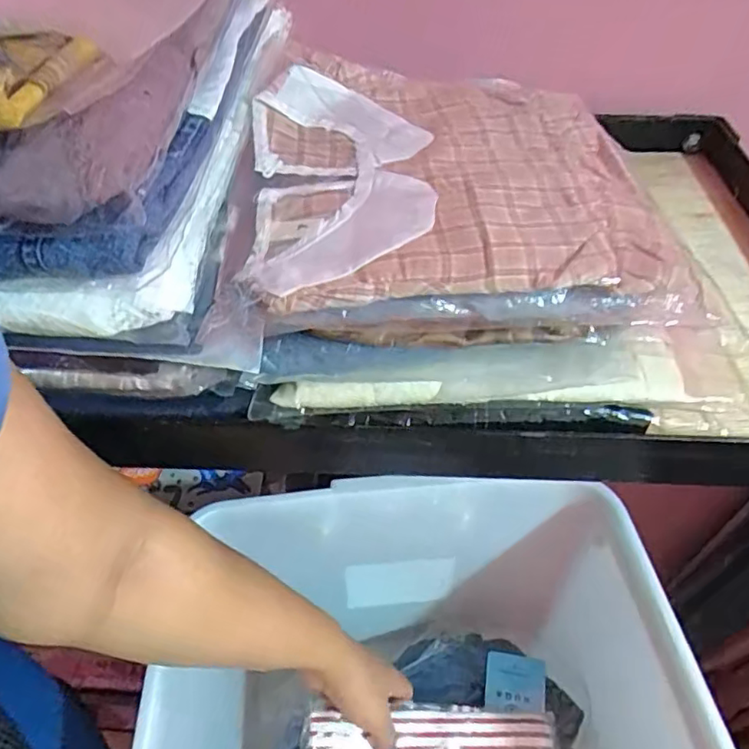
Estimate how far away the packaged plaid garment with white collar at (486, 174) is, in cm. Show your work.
Opposite edges: (254, 281), (688, 265)
Physical size ≈ 25.4 cm
Size in pixels = √((688 - 254)² + (281 - 265)²) = 434 px
Focal length ≈ 590 px
Distance from the camera = focal length × physical size / size in pixels = 590 × 25.4 / 434 = 34.5 cm
